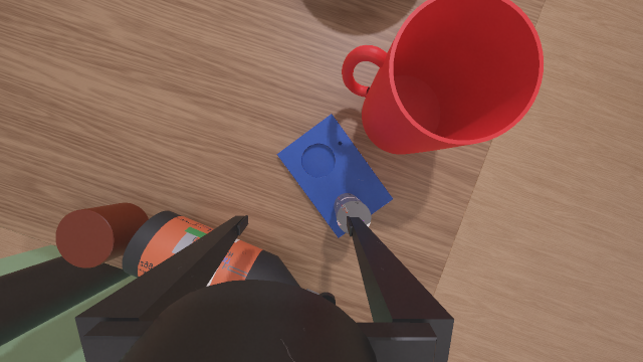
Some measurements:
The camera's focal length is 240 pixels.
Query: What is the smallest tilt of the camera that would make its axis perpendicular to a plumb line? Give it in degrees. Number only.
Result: 87
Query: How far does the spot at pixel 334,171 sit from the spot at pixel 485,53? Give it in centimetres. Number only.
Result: 16
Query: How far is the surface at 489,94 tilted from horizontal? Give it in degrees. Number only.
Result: 90
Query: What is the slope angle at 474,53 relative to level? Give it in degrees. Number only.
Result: 90
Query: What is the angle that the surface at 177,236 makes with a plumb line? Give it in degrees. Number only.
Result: 40
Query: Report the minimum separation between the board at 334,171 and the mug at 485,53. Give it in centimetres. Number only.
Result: 2
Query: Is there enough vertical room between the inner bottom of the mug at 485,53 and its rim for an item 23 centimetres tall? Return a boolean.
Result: false
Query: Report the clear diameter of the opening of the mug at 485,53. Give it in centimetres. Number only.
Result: 9
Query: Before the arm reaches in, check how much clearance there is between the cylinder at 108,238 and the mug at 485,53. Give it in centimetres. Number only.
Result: 26
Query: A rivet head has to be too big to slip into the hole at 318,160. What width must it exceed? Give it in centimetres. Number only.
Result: 4
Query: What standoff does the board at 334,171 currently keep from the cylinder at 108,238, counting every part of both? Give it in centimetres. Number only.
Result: 17
